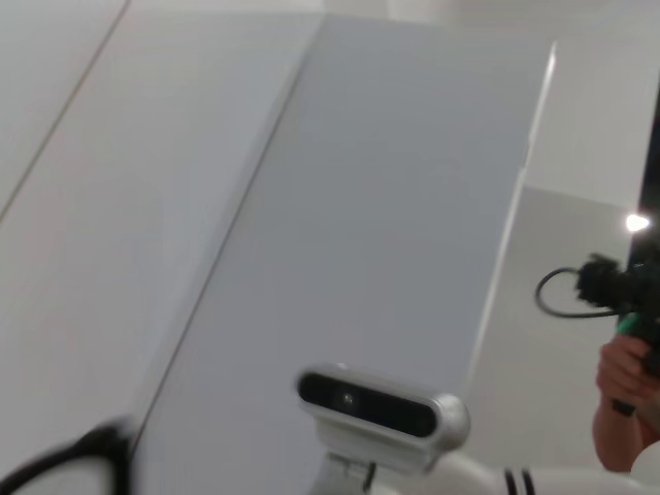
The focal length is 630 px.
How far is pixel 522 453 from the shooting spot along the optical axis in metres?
1.749

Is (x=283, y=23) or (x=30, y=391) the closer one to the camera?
(x=30, y=391)

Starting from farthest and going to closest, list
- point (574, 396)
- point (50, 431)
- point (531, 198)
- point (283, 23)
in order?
point (531, 198) → point (574, 396) → point (283, 23) → point (50, 431)

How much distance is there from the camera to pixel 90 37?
0.588 m

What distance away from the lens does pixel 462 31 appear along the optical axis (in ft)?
3.365

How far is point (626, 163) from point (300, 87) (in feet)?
4.702

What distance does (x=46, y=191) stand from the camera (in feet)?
1.917

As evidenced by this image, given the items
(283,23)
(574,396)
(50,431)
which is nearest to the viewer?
(50,431)

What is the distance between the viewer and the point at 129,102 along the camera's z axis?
66.5 centimetres

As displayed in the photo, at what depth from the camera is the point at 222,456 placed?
82.0cm

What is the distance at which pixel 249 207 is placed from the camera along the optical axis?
96.8 centimetres

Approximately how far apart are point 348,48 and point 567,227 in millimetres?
1249

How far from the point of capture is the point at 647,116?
2.104m

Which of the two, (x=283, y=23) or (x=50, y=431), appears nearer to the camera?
(x=50, y=431)

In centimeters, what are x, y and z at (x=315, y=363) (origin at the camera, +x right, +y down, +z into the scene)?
(-1.1, 15.3, 84.6)

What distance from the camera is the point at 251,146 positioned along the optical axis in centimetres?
96.0

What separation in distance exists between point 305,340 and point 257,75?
391 millimetres

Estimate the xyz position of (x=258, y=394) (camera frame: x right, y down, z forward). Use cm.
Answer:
(-8.7, 19.4, 84.4)

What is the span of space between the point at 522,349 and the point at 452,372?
117.3 cm

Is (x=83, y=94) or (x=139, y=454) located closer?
(x=83, y=94)

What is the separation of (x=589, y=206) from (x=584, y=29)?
0.700 metres

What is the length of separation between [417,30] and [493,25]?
1478 mm

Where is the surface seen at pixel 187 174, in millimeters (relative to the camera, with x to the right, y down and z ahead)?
(-174, -97, 805)
